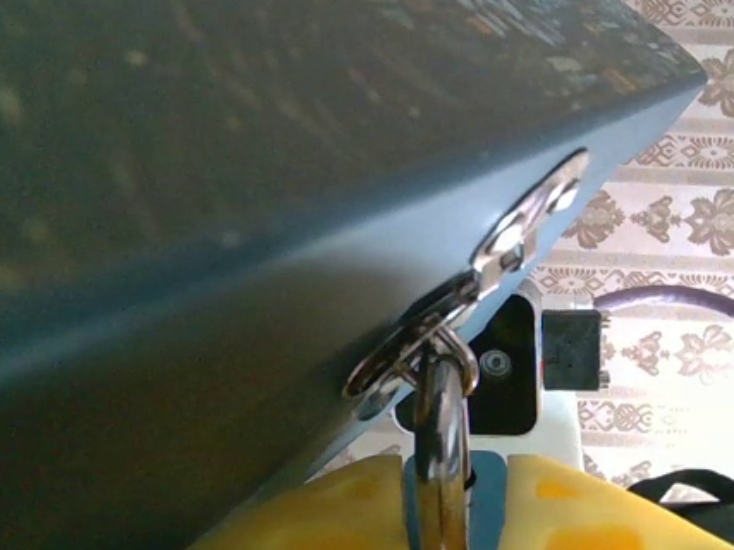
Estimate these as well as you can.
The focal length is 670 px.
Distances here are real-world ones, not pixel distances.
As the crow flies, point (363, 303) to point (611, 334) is 66.6 cm.
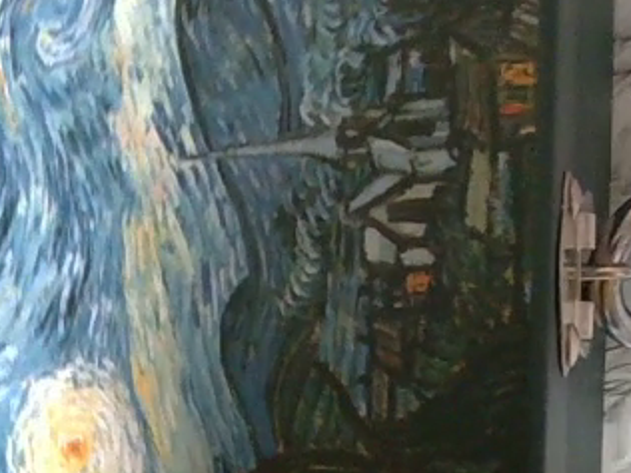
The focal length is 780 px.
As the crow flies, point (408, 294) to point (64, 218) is 5.0 cm.
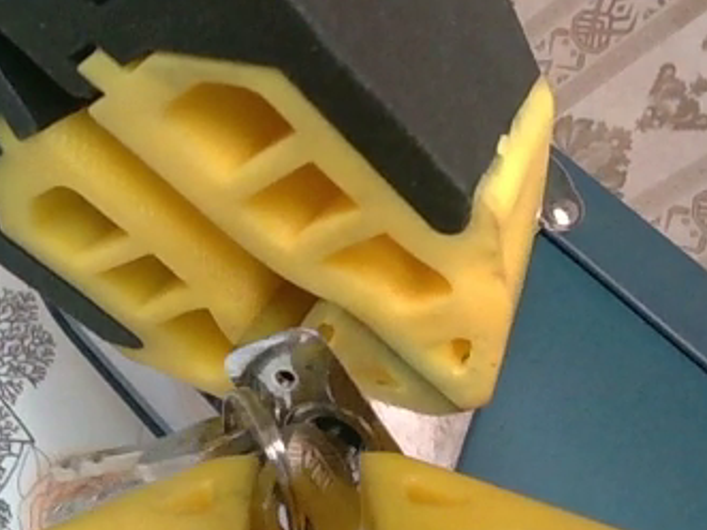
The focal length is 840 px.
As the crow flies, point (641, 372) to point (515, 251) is 6.1 cm.
